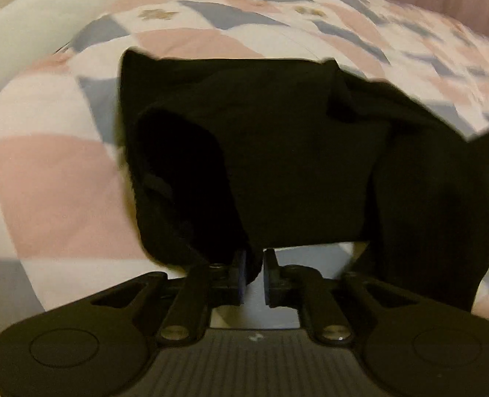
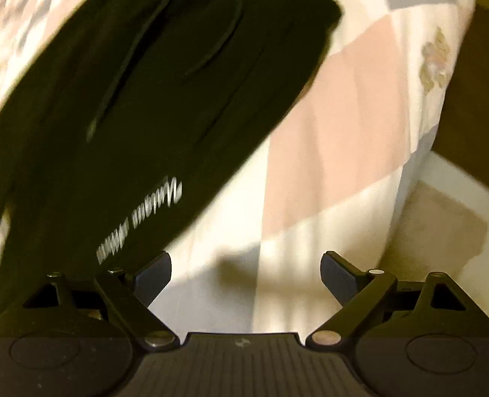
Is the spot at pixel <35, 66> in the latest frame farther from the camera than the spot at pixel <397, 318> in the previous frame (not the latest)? Yes
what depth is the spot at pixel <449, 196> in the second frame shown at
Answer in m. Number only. 0.660
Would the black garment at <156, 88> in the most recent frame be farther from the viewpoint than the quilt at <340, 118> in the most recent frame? Yes
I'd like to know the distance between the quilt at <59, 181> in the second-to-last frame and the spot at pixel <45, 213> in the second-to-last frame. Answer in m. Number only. 0.032
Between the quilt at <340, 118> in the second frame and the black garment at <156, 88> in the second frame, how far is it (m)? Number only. 0.167
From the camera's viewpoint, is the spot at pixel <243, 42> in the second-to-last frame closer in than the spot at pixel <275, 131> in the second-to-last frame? No
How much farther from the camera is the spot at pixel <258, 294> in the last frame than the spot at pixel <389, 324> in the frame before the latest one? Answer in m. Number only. 0.145
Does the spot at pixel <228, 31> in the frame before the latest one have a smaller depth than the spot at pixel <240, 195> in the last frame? No
